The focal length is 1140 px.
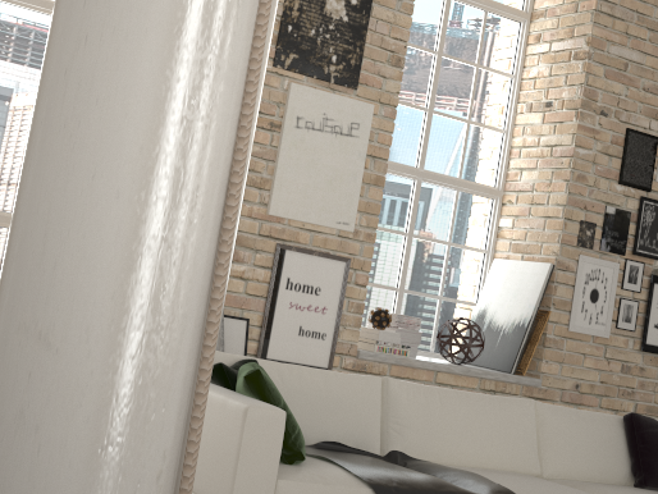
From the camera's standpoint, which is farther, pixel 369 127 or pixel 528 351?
pixel 528 351

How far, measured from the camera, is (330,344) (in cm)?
682

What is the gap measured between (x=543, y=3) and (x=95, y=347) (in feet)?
24.9

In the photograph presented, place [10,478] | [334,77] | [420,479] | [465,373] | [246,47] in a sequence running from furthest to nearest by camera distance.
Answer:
[465,373], [334,77], [420,479], [246,47], [10,478]

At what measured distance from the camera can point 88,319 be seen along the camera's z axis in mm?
1095

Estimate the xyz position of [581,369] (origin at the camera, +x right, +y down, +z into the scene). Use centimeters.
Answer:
(168, 81, 785)

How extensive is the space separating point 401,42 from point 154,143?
19.8ft

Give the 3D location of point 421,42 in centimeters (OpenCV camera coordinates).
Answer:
(64, -142, 792)

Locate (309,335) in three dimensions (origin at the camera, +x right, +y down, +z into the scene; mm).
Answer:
(-121, 517, 6741)

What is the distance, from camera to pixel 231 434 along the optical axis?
4249 mm

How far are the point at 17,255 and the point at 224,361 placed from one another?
3945mm

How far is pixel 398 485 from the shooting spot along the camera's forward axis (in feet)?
15.0

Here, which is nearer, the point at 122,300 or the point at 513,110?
the point at 122,300

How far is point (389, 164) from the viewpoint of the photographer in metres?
7.77

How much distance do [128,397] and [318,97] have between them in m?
5.66

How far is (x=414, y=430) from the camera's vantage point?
5481mm

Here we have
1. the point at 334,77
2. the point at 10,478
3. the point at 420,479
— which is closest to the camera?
the point at 10,478

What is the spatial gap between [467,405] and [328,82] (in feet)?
7.00

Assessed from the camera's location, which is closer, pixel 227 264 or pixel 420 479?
pixel 227 264

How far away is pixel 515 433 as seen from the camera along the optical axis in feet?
19.1

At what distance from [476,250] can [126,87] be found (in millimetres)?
7235

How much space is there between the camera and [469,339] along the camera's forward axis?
7351 mm

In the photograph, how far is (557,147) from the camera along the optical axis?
788cm
